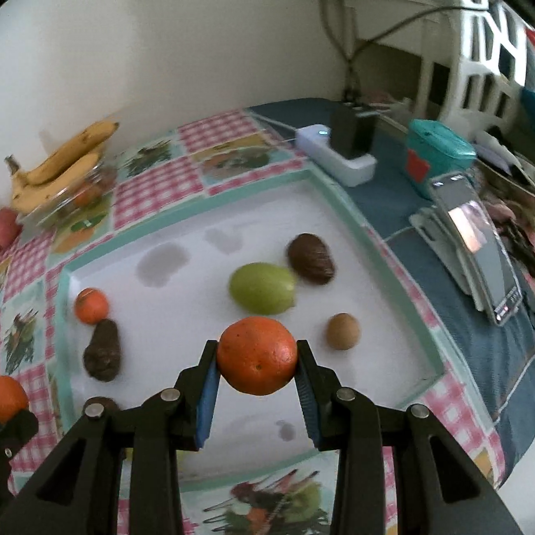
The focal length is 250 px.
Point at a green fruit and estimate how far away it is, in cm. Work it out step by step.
Location: (263, 288)
Edges: (229, 286), (294, 290)
Size in pixels = sqrt((294 - 229)^2 + (290 - 286)^2) = 65 px
Actual size: about 4.8 cm
Depth = focal length * actual size / size in pixels = 250 * 4.8 / 65 = 18.5 cm
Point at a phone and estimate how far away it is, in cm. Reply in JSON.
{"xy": [460, 207], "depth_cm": 18.0}
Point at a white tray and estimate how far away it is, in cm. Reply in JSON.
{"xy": [167, 311], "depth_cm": 20.9}
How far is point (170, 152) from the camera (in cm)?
35.5
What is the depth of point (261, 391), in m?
0.100
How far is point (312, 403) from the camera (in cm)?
7.9
